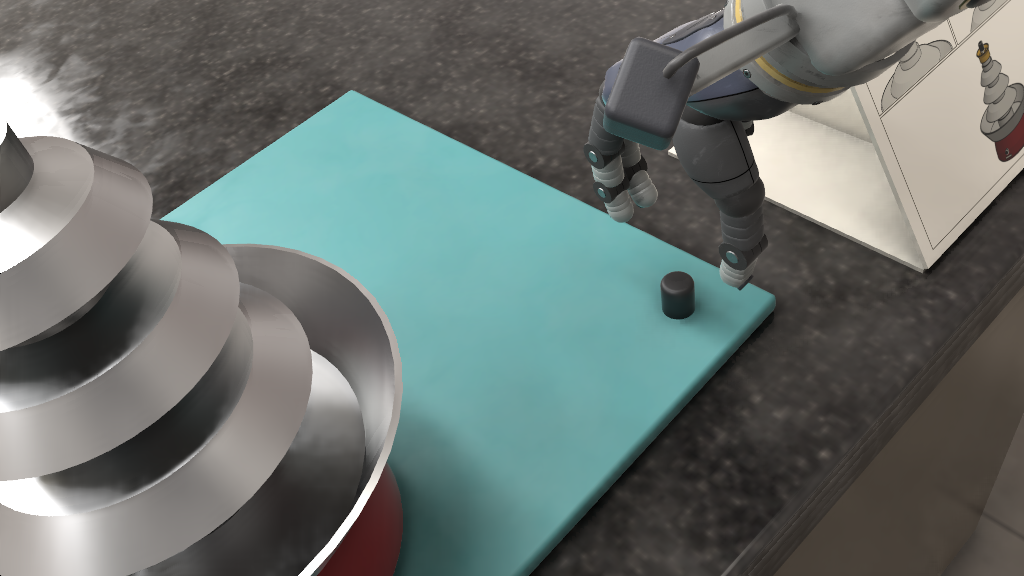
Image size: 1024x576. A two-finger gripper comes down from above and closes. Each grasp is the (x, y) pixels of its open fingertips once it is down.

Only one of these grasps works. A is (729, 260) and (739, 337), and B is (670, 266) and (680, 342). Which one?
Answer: B

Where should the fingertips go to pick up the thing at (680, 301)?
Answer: [[643, 304], [713, 301]]

